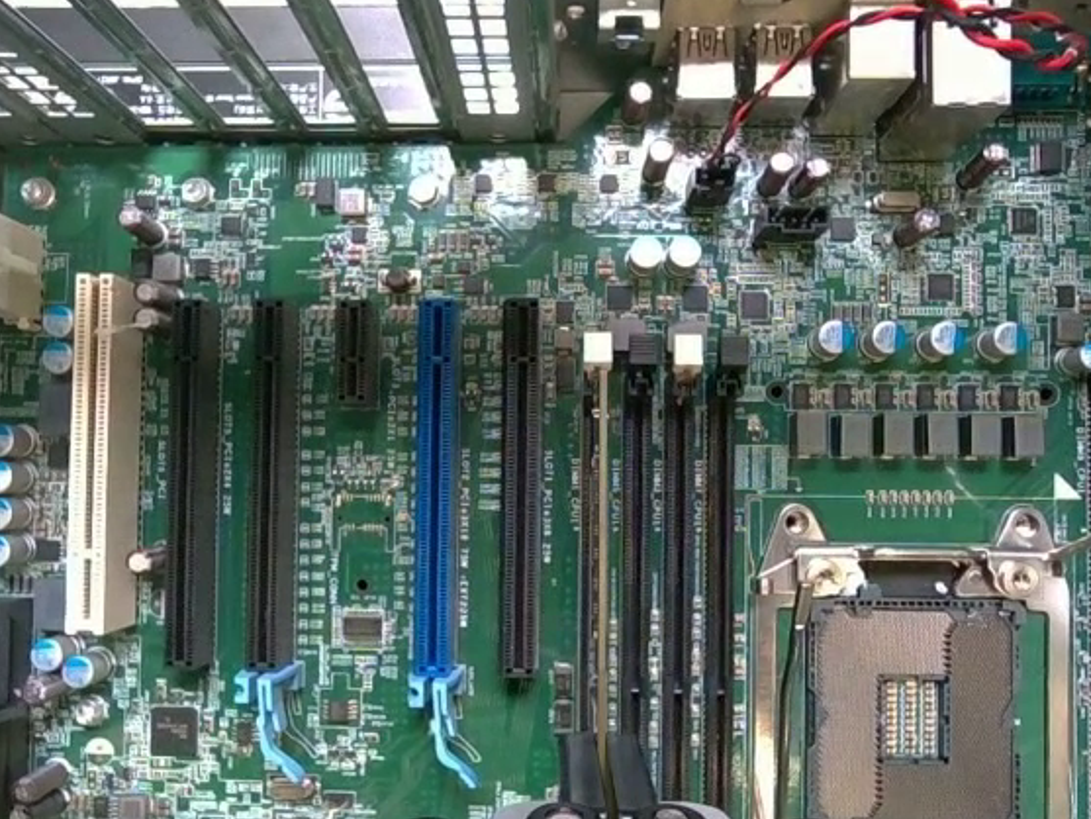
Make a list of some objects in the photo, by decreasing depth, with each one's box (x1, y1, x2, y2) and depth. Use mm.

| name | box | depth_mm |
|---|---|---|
| cylindrical capacitor | [119, 206, 168, 247] | 192 |
| black expansion slot | [247, 300, 300, 668] | 191 |
| black expansion slot | [501, 298, 543, 682] | 190 |
| cylindrical capacitor | [12, 758, 72, 805] | 190 |
| black expansion slot | [163, 298, 221, 670] | 189 |
| cylindrical capacitor | [61, 647, 116, 690] | 187 |
| cylindrical capacitor | [666, 235, 703, 278] | 186 |
| cylindrical capacitor | [807, 319, 848, 361] | 185 |
| cylindrical capacitor | [858, 319, 901, 362] | 184 |
| cylindrical capacitor | [915, 319, 960, 362] | 184 |
| cylindrical capacitor | [975, 321, 1020, 362] | 183 |
| cylindrical capacitor | [642, 137, 676, 188] | 183 |
| cylindrical capacitor | [756, 151, 797, 200] | 182 |
| cylindrical capacitor | [891, 208, 942, 249] | 182 |
| white expansion slot | [65, 274, 143, 635] | 182 |
| blue expansion slot | [407, 298, 478, 788] | 182 |
| cylindrical capacitor | [787, 157, 830, 200] | 182 |
| cylindrical capacitor | [956, 143, 1011, 190] | 181 |

